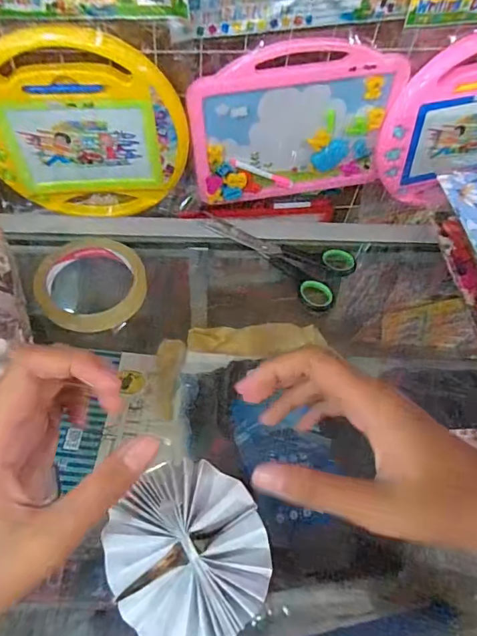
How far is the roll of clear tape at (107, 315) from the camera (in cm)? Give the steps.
Endpoints: (33, 285), (147, 286)
Real size ≈ 10.4 cm
Size in the image = √((147 − 33)² + (286 − 285)²) = 114 px
Focal length ≈ 460 px
Depth = focal length × real size / size in the image = 460 × 10.4 / 114 = 42.0 cm
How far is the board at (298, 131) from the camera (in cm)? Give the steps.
Endpoints: (188, 88), (403, 86)
Real size ≈ 32.0 cm
Size in the image = √((403 − 188)² + (88 − 86)²) = 215 px
Depth = focal length × real size / size in the image = 460 × 32.0 / 215 = 68.5 cm
